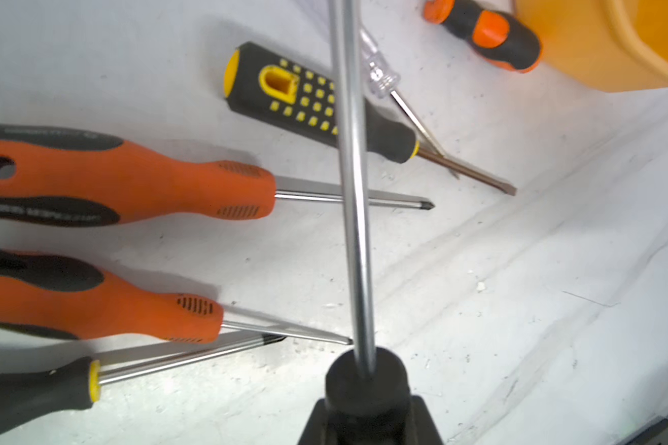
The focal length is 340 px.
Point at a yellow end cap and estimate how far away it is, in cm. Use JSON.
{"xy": [235, 58], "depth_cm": 12.5}
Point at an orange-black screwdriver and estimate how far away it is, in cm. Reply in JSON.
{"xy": [59, 176], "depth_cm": 10.0}
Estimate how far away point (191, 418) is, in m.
0.154
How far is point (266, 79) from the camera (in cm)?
12.9
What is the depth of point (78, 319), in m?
0.111
